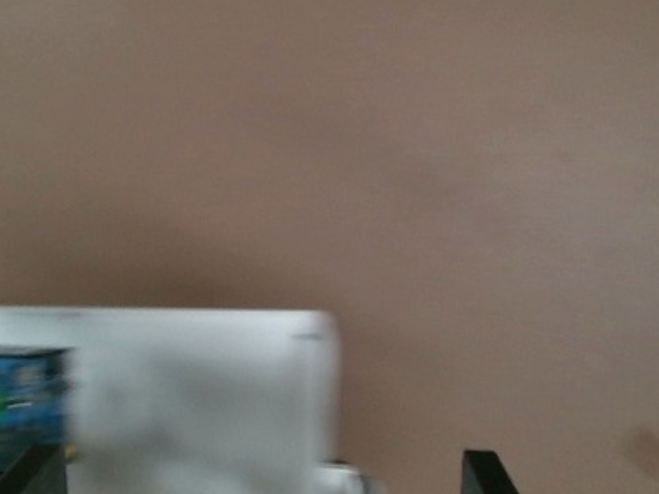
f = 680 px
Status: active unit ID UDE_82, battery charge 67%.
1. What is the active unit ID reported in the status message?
The reported active unit ID is UDE_82.
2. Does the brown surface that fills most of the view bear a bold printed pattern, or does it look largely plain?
The brown surface looks largely plain, with only soft variations in shade.
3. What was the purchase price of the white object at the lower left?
The photo cannot show its price.
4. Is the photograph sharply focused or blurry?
It is blurry.
5. How far off is the point at (206, 458) from whoever took this picture? Round it. Write numbers in words.
Twenty-five centimetres
